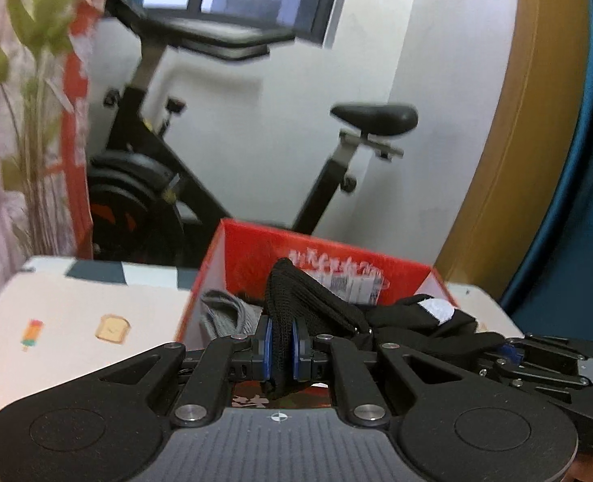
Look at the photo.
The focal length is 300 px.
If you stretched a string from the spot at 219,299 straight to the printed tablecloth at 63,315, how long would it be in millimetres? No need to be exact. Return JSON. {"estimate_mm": 253}
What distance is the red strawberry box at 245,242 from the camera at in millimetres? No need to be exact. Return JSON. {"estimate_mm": 387}
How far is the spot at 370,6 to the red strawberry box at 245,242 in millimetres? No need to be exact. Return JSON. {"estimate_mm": 1039}
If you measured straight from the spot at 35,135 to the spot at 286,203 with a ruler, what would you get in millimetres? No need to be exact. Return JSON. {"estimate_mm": 922}
